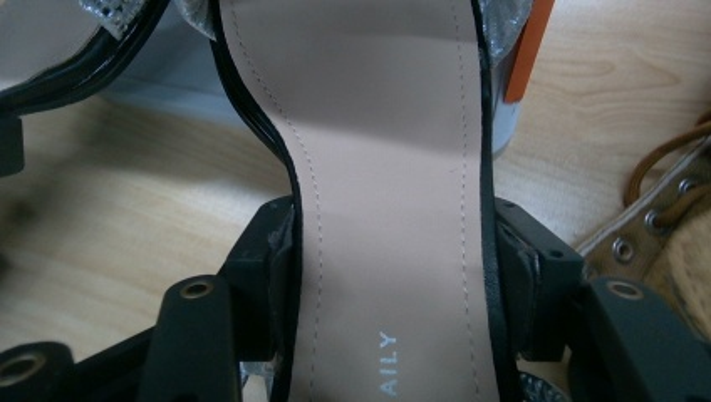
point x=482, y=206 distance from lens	85 millimetres
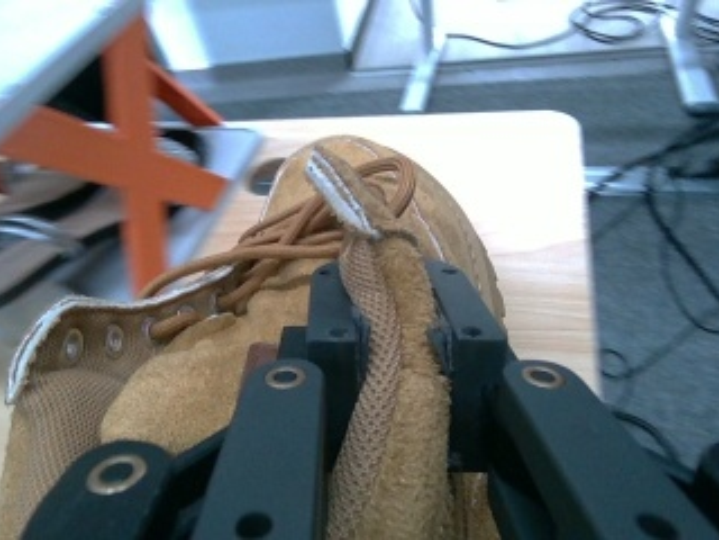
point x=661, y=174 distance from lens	1184 millimetres
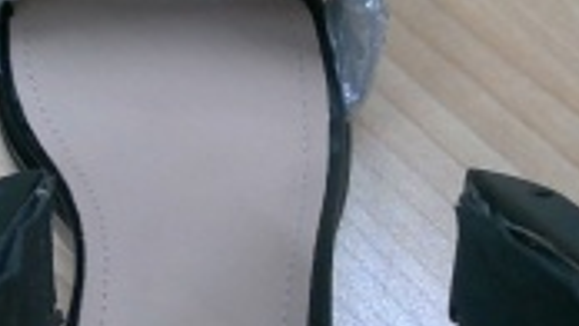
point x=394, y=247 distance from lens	173 millimetres
